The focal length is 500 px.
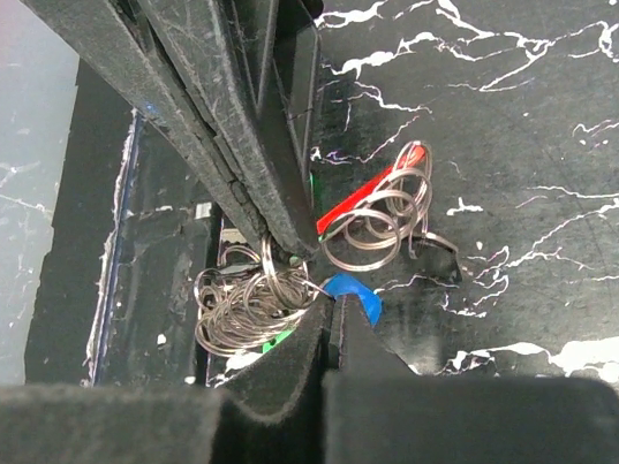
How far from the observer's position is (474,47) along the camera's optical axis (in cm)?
25.1

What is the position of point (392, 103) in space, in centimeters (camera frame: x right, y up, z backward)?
(4.4, 6.8, -26.1)

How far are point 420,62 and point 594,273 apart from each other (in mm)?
139

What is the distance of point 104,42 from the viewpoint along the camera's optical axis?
0.11 metres

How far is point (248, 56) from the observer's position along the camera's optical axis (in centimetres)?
13.1

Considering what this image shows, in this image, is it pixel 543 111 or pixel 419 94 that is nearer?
pixel 543 111

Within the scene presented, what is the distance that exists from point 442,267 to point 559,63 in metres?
0.11

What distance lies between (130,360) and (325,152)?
155 mm

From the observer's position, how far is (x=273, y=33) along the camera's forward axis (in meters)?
0.13

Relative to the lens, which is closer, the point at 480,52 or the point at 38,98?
the point at 480,52

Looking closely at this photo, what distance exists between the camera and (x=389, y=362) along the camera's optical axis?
0.295 ft

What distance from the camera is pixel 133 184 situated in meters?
0.32

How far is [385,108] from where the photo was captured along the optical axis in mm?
261

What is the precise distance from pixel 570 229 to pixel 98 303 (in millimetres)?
254

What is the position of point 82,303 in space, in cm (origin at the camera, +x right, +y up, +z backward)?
(-13.1, -4.2, -30.4)

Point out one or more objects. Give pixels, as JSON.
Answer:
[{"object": "blue key", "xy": [346, 284]}]

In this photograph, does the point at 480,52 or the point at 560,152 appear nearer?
the point at 560,152

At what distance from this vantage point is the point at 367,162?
25.6 centimetres
